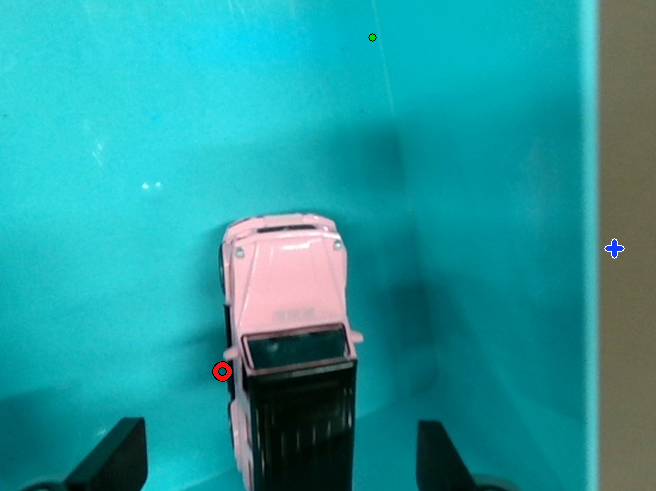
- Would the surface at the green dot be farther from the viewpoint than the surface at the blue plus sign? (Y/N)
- N
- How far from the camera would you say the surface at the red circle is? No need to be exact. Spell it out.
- Twenty-one centimetres
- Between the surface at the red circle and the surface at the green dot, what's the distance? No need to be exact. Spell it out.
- Sixteen centimetres
